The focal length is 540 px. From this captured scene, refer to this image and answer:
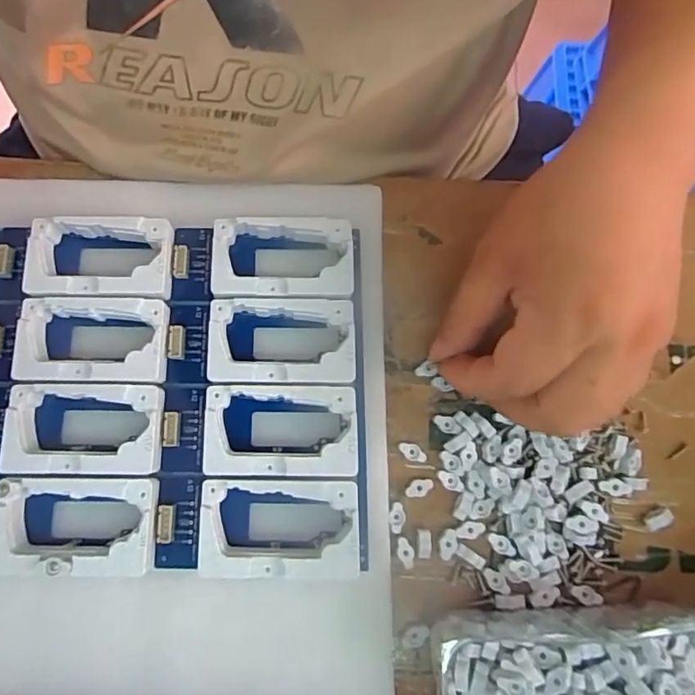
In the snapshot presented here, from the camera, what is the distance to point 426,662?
0.265 metres

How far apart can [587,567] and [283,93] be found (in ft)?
0.862

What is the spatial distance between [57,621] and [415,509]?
0.556ft

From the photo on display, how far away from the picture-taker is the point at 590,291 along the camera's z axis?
208mm

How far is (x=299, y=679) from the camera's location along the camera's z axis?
0.814 ft

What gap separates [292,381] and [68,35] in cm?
19.0

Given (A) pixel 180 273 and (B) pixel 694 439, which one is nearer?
(A) pixel 180 273

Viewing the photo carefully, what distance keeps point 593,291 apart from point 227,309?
0.153 meters

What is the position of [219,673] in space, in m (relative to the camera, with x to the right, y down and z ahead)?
(-0.058, 0.140, 0.246)

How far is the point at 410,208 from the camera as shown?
30.3 centimetres

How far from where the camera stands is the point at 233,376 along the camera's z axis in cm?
24.8

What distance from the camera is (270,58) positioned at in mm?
237

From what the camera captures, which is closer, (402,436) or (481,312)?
(481,312)

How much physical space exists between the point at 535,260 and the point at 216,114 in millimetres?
162

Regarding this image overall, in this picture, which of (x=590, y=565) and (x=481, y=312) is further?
(x=590, y=565)

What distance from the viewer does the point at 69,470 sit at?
0.235 meters

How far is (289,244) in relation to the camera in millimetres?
278

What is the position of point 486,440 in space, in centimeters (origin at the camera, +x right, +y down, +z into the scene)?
(6.5, 4.3, 28.0)

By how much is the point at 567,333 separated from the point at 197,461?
0.169 metres

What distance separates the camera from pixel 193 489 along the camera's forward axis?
0.254 meters

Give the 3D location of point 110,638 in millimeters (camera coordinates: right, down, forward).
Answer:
(-105, 126, 240)
